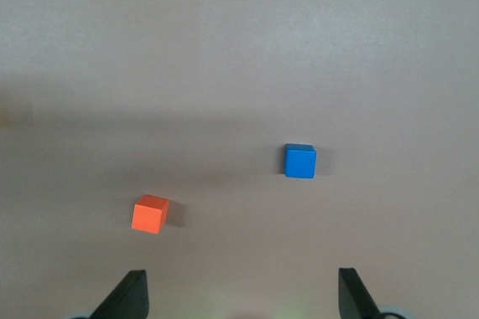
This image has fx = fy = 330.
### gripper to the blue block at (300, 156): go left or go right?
Relative to the end effector, the blue block at (300, 156) falls on the right.

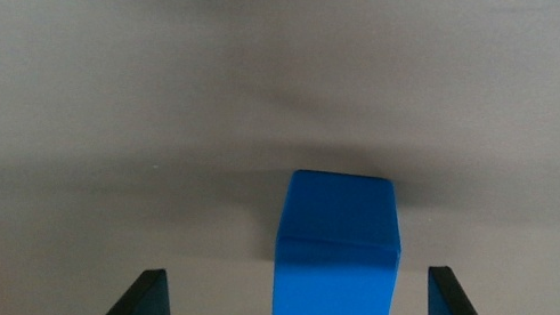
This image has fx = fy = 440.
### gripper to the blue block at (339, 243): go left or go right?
Relative to the end effector, the blue block at (339, 243) falls on the right.

